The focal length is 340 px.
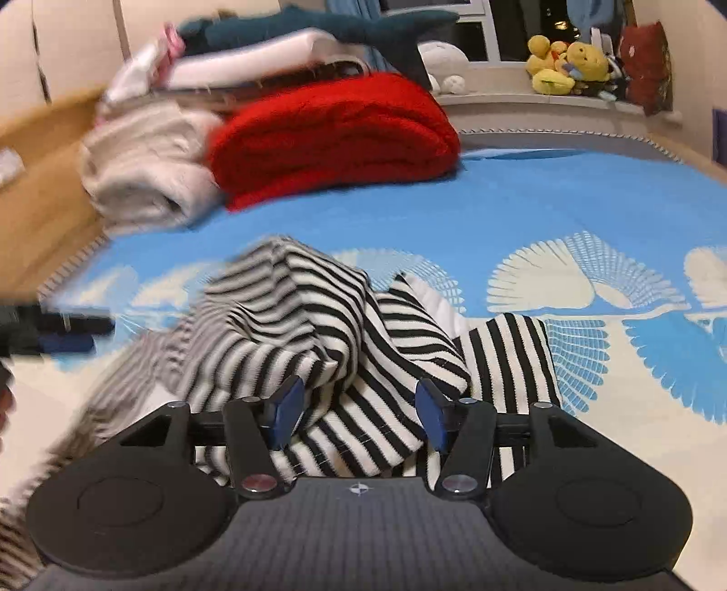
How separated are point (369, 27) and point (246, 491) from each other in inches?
36.74

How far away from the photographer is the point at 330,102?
22.79 inches

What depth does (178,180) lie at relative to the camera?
72.6 centimetres

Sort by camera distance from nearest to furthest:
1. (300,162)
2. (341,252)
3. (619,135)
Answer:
1. (341,252)
2. (300,162)
3. (619,135)

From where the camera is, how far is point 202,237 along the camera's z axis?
695 mm

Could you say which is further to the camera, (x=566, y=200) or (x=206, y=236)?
(x=206, y=236)

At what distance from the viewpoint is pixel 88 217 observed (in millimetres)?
900

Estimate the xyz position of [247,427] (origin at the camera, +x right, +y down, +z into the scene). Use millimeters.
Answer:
(-29, 31, 79)

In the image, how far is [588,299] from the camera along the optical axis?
0.957ft

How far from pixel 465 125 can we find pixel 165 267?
995 millimetres

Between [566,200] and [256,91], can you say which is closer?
[566,200]

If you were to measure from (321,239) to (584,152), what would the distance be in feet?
2.386

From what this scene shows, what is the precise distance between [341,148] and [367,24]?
0.385 m

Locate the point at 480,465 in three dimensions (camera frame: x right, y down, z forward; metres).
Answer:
(0.025, 0.034, 0.063)

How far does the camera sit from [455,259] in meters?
0.406

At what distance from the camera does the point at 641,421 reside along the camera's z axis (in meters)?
0.175

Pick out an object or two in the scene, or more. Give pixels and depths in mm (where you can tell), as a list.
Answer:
- cream blanket (145, 168): 726 mm
- folded red blanket (336, 132): 621 mm
- black-and-white striped garment (317, 327)

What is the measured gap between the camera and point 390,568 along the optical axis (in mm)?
38
